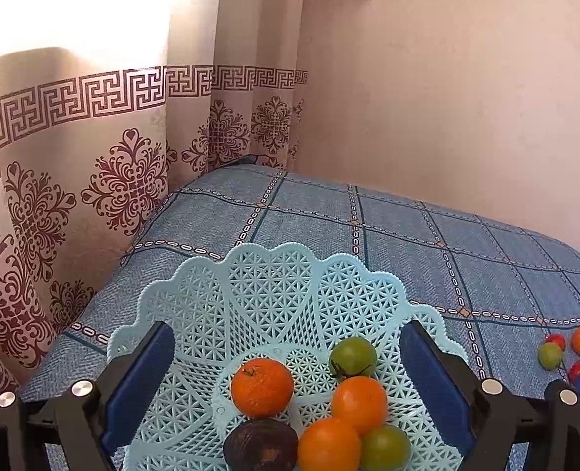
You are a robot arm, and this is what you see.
Point (38, 163): less than 140 millimetres from camera? Answer yes or no.
Answer:
No.
How far would I have to move to get from point (238, 226) to the curtain located at (41, 195) in a straight line?
Answer:
236 millimetres.
Estimate the camera's range to the dark fruit located at (261, 449).
Answer:
129 millimetres.
Compared with point (157, 94), is the curtain located at (41, 195) closer to the camera? Answer yes or no.
Answer:
Yes.
distance from camera to the basket located at (268, 294)?
Answer:
235 millimetres.
depth of point (360, 291)
Answer:
233 millimetres.
